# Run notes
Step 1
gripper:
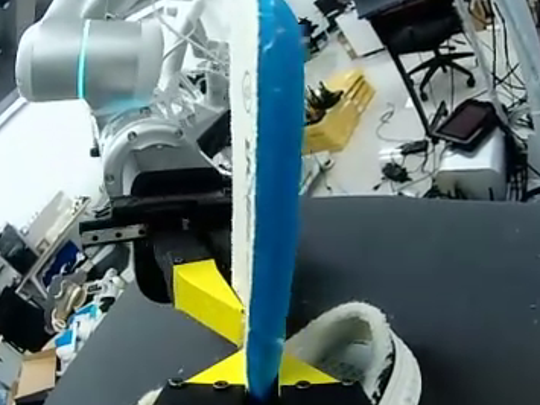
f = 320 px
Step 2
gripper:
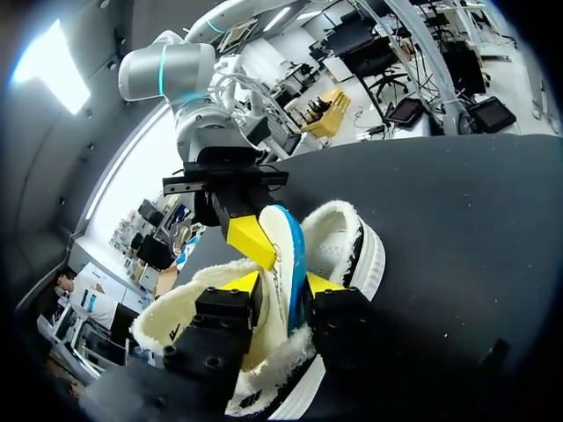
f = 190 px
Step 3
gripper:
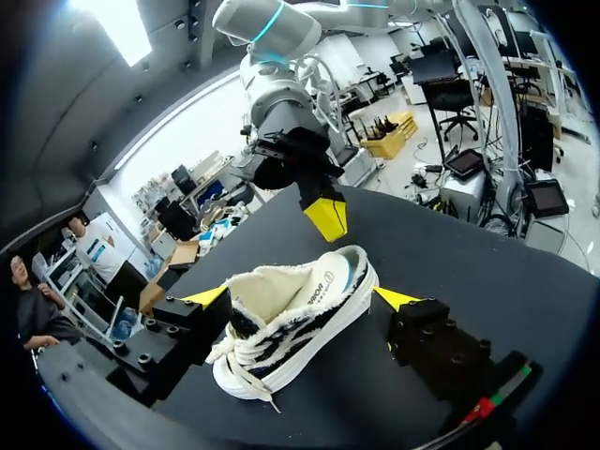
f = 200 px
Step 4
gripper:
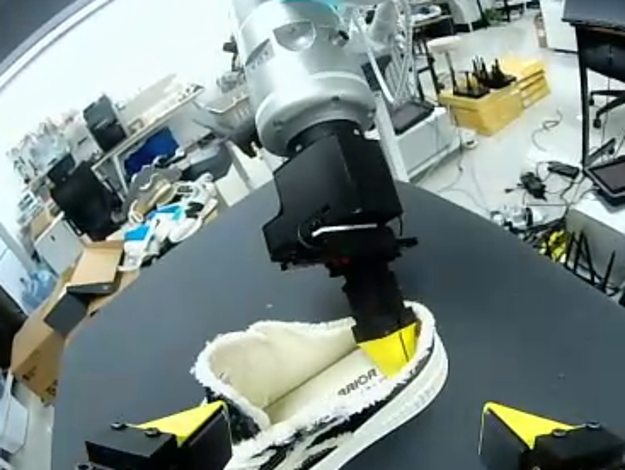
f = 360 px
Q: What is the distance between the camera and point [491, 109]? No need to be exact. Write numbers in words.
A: One hundred ninety-three centimetres
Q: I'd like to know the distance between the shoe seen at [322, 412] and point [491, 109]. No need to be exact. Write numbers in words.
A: Two hundred twenty-four centimetres
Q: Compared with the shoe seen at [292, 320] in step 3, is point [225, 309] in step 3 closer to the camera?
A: Yes
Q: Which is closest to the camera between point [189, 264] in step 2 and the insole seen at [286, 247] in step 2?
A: The insole seen at [286, 247] in step 2
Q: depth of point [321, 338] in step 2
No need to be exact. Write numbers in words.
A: Six centimetres
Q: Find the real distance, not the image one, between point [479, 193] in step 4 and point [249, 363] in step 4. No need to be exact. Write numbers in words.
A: One hundred sixty-five centimetres
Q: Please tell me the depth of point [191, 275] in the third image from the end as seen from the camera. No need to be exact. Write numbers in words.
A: Forty-two centimetres
